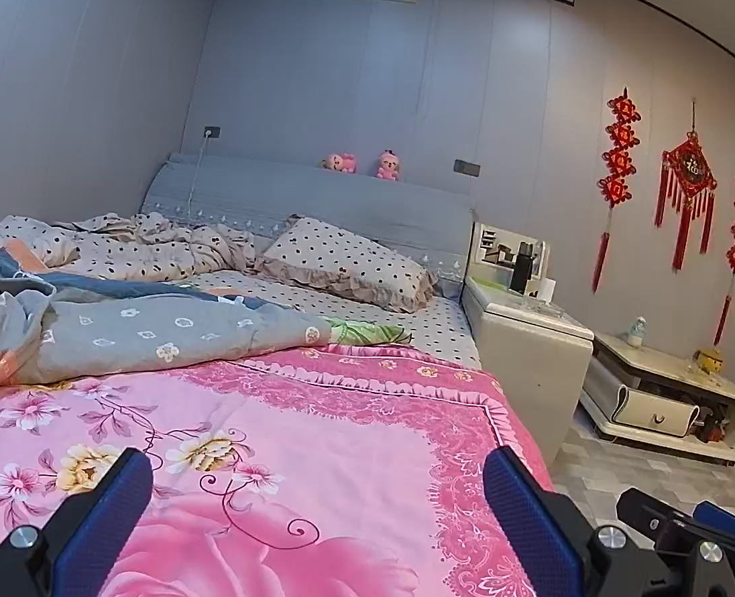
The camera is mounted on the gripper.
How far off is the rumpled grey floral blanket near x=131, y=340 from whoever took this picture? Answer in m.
The rumpled grey floral blanket near x=131, y=340 sits about 0.684 metres away.
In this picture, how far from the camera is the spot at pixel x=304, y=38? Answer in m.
Its depth is about 2.397 metres.
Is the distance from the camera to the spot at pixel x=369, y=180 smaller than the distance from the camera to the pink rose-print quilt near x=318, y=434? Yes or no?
No
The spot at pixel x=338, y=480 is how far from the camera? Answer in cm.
Looks like 48.1 centimetres.
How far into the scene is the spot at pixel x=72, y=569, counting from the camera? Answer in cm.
Estimated at 5.3 centimetres.
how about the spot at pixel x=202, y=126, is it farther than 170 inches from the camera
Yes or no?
No
